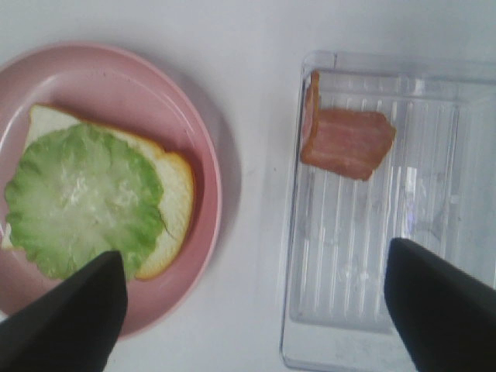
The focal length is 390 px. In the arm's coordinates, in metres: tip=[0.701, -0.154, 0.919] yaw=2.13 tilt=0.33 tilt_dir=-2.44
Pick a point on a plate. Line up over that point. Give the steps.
Plate: pixel (102, 83)
Where the gripper would land: (253, 204)
Offset right in the image ≈ -0.112 m
Offset up in the image ≈ 0.089 m
Image right, in the arm's axes = (cos(yaw), sin(yaw)) = (cos(2.13), sin(2.13)) = (-0.531, 0.848)
Image up, in the arm's axes = (-sin(yaw), cos(yaw)) = (-0.848, -0.531)
Move = offset right × image right + offset up × image up = -0.112 × (-0.531, 0.848) + 0.089 × (-0.848, -0.531) = (-0.016, -0.142) m
Target = tip + move = (0.701, -0.154) + (-0.016, -0.142) = (0.685, -0.296) m
Distance to move = √((-0.016)² + (-0.142)²) = 0.143 m
Lined up already (within 0.02 m)? 0.143 ≥ 0.02, so no
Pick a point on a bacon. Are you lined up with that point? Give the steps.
Bacon: pixel (346, 142)
Where the gripper would land: (253, 204)
Offset right in the image ≈ 0.068 m
Offset up in the image ≈ 0.047 m
Image right, in the arm's axes = (cos(yaw), sin(yaw)) = (cos(2.13), sin(2.13)) = (-0.531, 0.848)
Image up, in the arm's axes = (-sin(yaw), cos(yaw)) = (-0.848, -0.531)
Move = offset right × image right + offset up × image up = 0.068 × (-0.531, 0.848) + 0.047 × (-0.848, -0.531) = (-0.076, 0.033) m
Target = tip + move = (0.701, -0.154) + (-0.076, 0.033) = (0.625, -0.121) m
Distance to move = √((-0.076)² + 0.033²) = 0.083 m
Lined up (within 0.02 m)? 0.083 ≥ 0.02, so no
